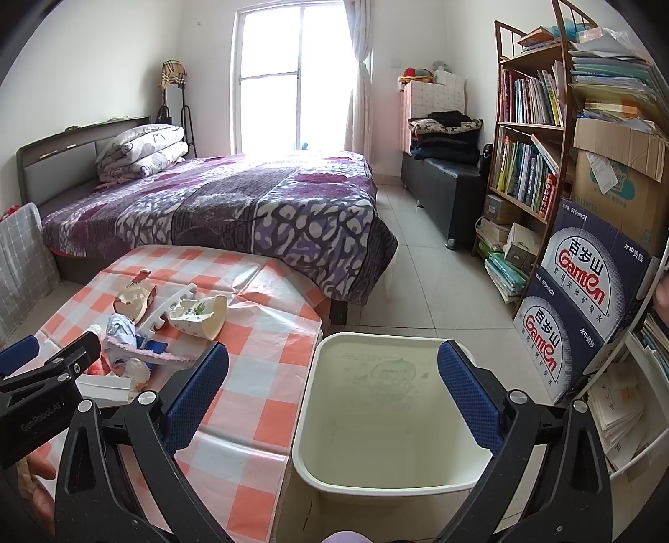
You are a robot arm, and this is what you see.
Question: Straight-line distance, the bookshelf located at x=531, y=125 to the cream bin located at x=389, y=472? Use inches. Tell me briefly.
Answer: Roughly 42.8 inches in a straight line.

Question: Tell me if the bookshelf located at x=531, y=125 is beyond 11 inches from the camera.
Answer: yep

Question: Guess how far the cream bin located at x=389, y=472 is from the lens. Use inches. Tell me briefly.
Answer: The camera is 14.3 inches from the cream bin located at x=389, y=472.

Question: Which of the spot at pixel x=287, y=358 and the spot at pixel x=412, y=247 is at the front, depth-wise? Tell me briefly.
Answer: That's the spot at pixel x=287, y=358.

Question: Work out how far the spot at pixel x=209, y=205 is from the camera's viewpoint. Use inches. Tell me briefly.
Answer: It's roughly 24.2 inches from the lens.

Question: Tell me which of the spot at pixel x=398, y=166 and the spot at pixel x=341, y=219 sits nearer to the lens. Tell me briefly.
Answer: I'd say the spot at pixel x=341, y=219.

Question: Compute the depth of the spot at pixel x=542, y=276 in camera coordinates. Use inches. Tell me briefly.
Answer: That's 23.6 inches.

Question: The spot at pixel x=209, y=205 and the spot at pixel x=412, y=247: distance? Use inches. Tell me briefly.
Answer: About 37.4 inches apart.

